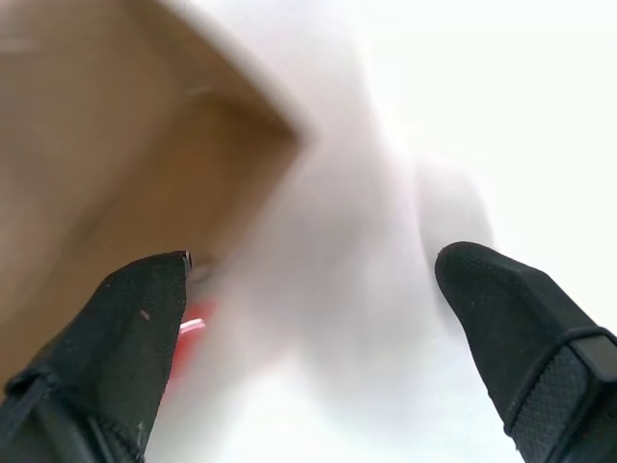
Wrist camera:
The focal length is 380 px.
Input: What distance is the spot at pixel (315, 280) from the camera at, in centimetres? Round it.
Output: approx. 12cm
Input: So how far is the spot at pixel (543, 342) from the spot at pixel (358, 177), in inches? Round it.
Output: approx. 3in
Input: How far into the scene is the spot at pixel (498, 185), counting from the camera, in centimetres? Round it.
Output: approx. 13cm
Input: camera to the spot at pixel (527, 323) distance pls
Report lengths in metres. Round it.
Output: approx. 0.07m
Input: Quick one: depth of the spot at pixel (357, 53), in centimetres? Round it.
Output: approx. 14cm
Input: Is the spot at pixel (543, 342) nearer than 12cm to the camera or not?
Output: yes
